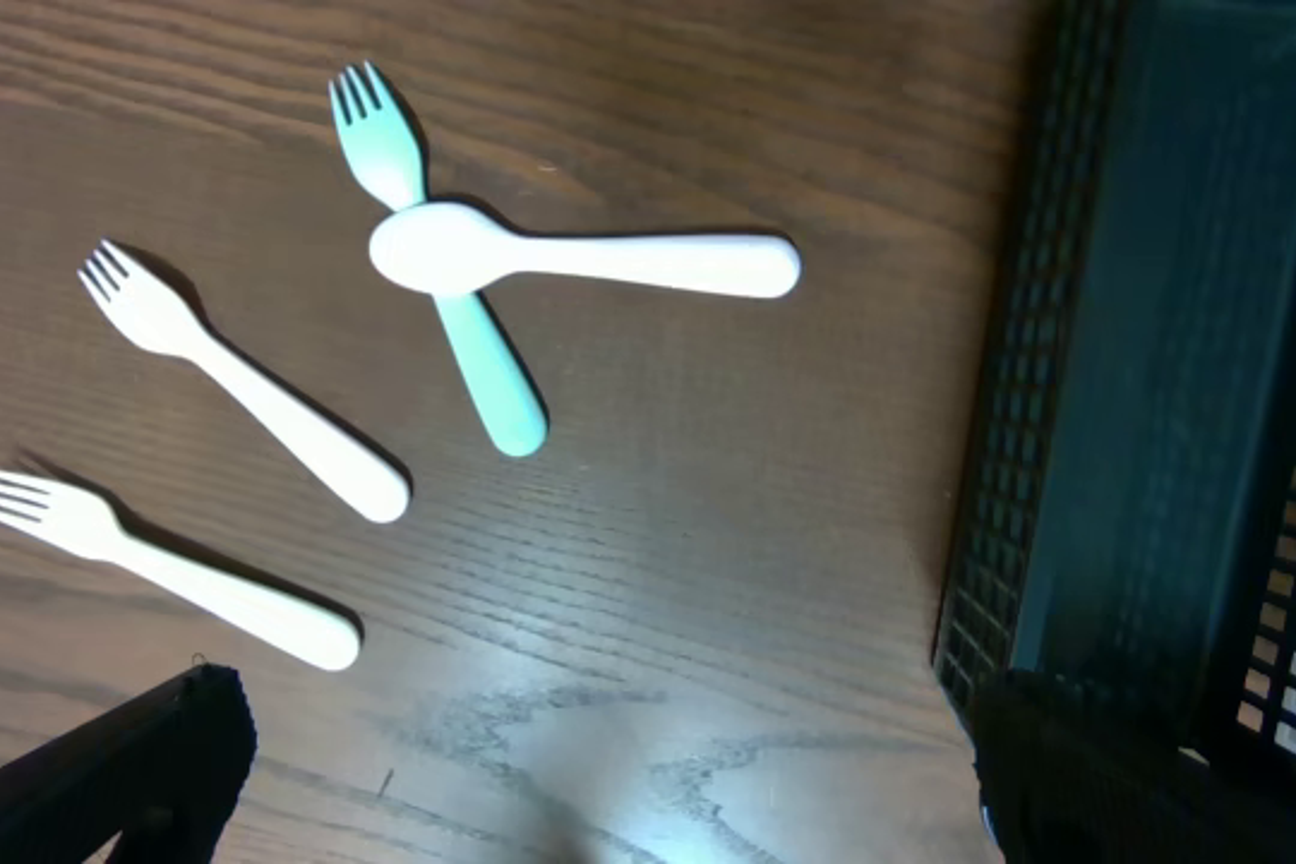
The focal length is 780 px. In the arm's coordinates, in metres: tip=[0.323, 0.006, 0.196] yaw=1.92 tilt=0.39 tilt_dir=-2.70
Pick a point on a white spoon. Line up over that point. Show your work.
White spoon: pixel (442, 250)
Where the gripper would land: (622, 485)
Gap right in the picture ~ -0.068 m
Gap up in the picture ~ 0.089 m
Picture right, in the arm's axes = (cos(yaw), sin(yaw)) = (cos(1.92), sin(1.92)) = (-0.342, 0.940)
Picture up, in the arm's axes = (-sin(yaw), cos(yaw)) = (-0.940, -0.342)
Move = gap right * picture right + gap up * picture up = -0.068 * (-0.342, 0.940) + 0.089 * (-0.940, -0.342) = (-0.060, -0.094) m
Target = tip + move = (0.323, 0.006) + (-0.060, -0.094) = (0.263, -0.088) m
Distance to move = sqrt((-0.060)**2 + (-0.094)**2) = 0.112 m
Already lined up (within 0.02 m)? 0.112 >= 0.02, so no
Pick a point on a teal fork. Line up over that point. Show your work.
Teal fork: pixel (380, 142)
Where the gripper would land: (622, 485)
Gap right in the picture ~ -0.091 m
Gap up in the picture ~ 0.128 m
Picture right, in the arm's axes = (cos(yaw), sin(yaw)) = (cos(1.92), sin(1.92)) = (-0.342, 0.940)
Picture up, in the arm's axes = (-sin(yaw), cos(yaw)) = (-0.940, -0.342)
Move = gap right * picture right + gap up * picture up = -0.091 * (-0.342, 0.940) + 0.128 * (-0.940, -0.342) = (-0.089, -0.129) m
Target = tip + move = (0.323, 0.006) + (-0.089, -0.129) = (0.234, -0.123) m
Distance to move = sqrt((-0.089)**2 + (-0.129)**2) = 0.157 m
Already lined up (within 0.02 m)? 0.157 >= 0.02, so no
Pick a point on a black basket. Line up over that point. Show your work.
Black basket: pixel (1158, 536)
Where the gripper would land: (622, 485)
Gap right in the picture ~ 0.197 m
Gap up in the picture ~ -0.015 m
Picture right, in the arm's axes = (cos(yaw), sin(yaw)) = (cos(1.92), sin(1.92)) = (-0.342, 0.940)
Picture up, in the arm's axes = (-sin(yaw), cos(yaw)) = (-0.940, -0.342)
Move = gap right * picture right + gap up * picture up = 0.197 * (-0.342, 0.940) + (-0.015) * (-0.940, -0.342) = (-0.053, 0.190) m
Target = tip + move = (0.323, 0.006) + (-0.053, 0.190) = (0.270, 0.196) m
Distance to move = sqrt((-0.053)**2 + 0.190**2) = 0.197 m
Already lined up (within 0.02 m)? 0.197 >= 0.02, so no
